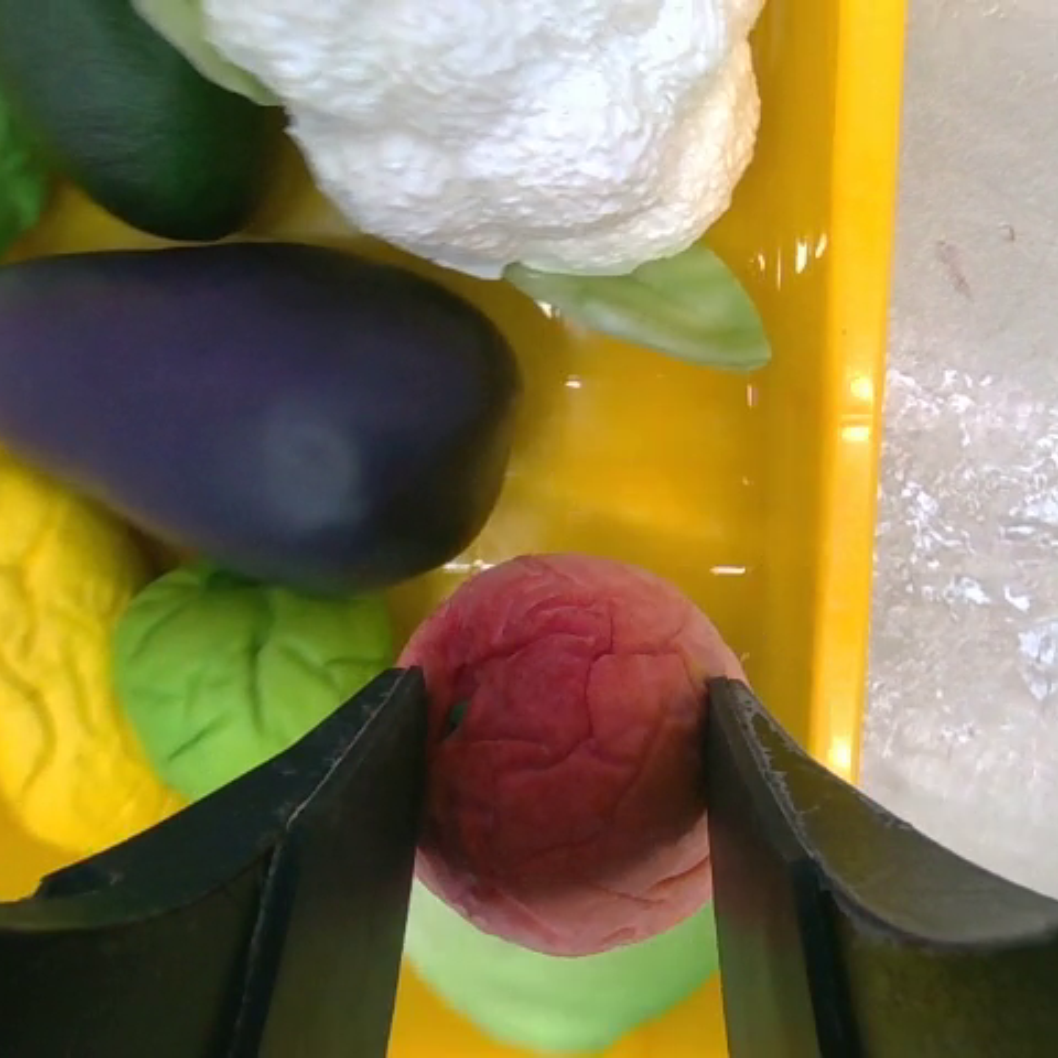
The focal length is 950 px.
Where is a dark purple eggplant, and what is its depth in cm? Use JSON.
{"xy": [232, 408], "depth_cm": 19.1}
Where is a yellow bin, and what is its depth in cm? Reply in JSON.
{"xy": [845, 331], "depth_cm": 18.7}
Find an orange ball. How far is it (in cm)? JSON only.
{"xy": [563, 816], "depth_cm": 12.6}
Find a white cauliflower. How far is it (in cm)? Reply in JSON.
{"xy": [519, 100], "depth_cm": 16.0}
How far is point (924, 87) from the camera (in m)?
0.231
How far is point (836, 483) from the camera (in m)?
0.196
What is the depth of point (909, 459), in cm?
25.8
